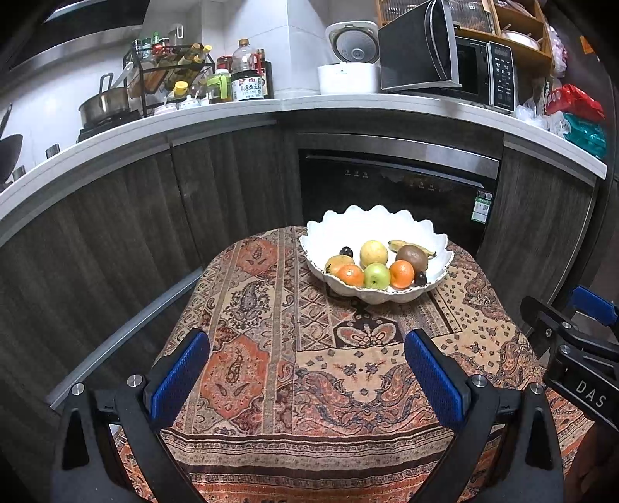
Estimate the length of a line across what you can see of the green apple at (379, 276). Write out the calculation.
Real span ≈ 4.3 cm
Edge pixels: (364, 276), (390, 276)
Apparent span = 390 - 364 = 26 px
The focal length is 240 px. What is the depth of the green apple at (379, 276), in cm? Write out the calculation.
Depth = focal length × real span / apparent span = 240 × 4.3 / 26 = 39.7 cm
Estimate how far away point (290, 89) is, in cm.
72.5
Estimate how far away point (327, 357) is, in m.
0.30
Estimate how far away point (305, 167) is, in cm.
71.6
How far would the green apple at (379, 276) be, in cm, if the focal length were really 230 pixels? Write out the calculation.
Depth = focal length × real span / apparent span = 230 × 4.3 / 26 = 38.0 cm
